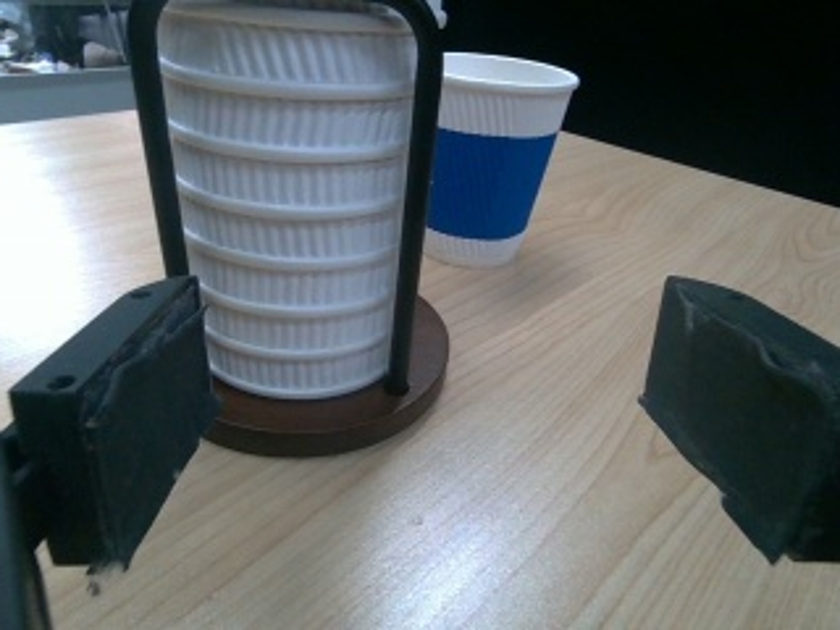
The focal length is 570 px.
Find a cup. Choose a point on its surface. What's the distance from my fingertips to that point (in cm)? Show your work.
Where the fingertips would meet: at (444, 325), depth ≈ 11.2 cm
Cup: at (502, 95), depth ≈ 23.7 cm
Ahead = object depth − fingertip depth = 23.7 − 11.2 = 12.5 cm
Right of the fingertips ≈ 3.6 cm
Down from the fingertips ≈ -9.3 cm
Straight-line distance = √(ahead² + right² + down²) = √(12.5² + 3.6² + (-9.3)²) = 16.0 cm
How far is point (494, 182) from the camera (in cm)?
26.2
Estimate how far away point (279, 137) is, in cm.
13.6
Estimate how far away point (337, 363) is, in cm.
17.5
